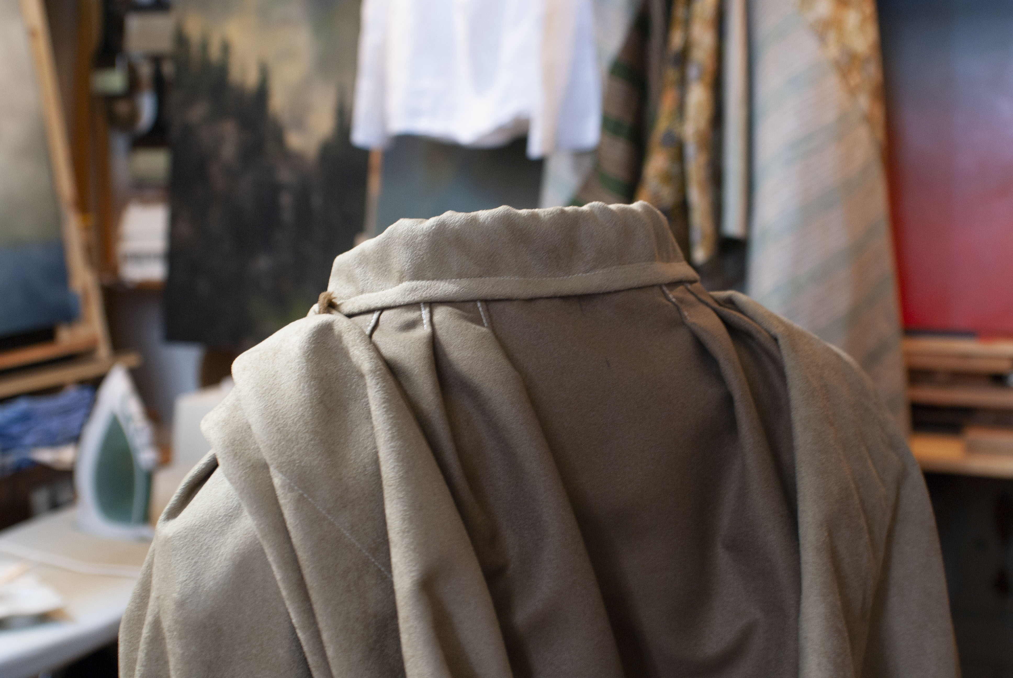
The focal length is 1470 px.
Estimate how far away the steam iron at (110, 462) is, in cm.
242.0
